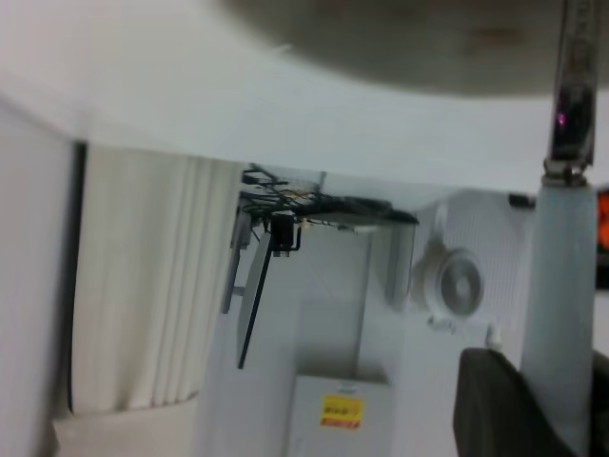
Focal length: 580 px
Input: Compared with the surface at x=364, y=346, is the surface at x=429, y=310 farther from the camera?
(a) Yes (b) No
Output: (b)
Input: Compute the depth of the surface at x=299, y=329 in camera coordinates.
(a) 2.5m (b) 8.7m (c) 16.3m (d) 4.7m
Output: (a)
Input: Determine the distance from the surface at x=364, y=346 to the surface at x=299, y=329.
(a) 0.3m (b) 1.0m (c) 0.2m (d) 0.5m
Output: (a)
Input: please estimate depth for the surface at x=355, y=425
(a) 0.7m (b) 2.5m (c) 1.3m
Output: (b)
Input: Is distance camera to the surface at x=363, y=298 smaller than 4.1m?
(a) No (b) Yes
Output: (b)
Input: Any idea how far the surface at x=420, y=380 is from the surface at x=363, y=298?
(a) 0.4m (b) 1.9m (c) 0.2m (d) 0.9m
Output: (a)
